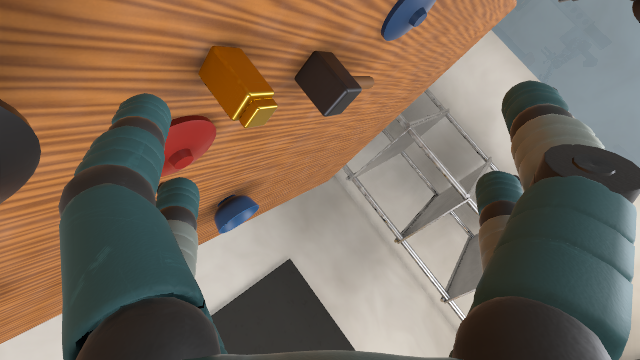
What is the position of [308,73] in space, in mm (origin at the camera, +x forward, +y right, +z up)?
(414, -15, 135)

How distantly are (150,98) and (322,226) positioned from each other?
2553mm

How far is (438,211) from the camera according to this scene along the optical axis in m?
1.822

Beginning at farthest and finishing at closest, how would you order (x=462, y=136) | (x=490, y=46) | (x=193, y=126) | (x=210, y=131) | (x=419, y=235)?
(x=419, y=235), (x=462, y=136), (x=490, y=46), (x=210, y=131), (x=193, y=126)

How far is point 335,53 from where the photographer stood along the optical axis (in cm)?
45.0

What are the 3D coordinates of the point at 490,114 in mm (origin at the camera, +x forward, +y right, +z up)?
(2311, 1207, 464)

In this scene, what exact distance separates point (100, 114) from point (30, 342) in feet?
4.926

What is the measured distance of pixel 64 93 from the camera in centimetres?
23.2

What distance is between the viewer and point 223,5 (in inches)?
10.12

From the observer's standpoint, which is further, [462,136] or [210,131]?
[462,136]

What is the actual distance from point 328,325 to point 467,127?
170.7 cm

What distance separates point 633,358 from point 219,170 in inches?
122.36

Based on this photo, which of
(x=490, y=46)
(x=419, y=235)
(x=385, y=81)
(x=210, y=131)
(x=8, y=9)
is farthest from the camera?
(x=419, y=235)

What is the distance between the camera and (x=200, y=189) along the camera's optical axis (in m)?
0.552

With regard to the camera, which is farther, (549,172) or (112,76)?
(112,76)

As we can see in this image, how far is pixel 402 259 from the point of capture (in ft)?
9.832

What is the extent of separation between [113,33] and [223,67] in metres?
0.084

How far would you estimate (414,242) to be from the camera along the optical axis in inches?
113.67

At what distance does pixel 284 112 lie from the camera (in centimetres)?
50.7

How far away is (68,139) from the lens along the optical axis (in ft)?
0.888

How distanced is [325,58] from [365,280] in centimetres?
238.8

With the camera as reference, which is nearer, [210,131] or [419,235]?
[210,131]

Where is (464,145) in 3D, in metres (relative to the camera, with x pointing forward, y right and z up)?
(2.457, 1.087, 0.260)
